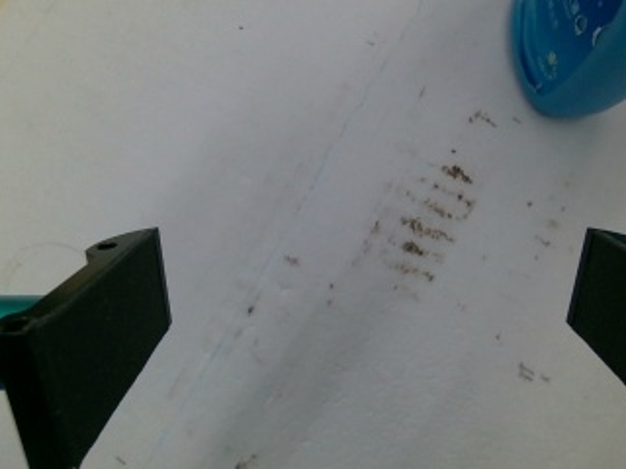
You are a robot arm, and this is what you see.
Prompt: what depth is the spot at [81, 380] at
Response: ~0.07m

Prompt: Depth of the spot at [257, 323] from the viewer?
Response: ~0.21m

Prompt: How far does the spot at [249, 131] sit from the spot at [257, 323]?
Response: ~0.10m

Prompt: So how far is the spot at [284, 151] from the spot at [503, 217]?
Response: ~0.12m

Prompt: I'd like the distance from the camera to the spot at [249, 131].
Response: ~0.23m

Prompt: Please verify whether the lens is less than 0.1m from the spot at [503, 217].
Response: No

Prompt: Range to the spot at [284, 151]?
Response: ~0.22m

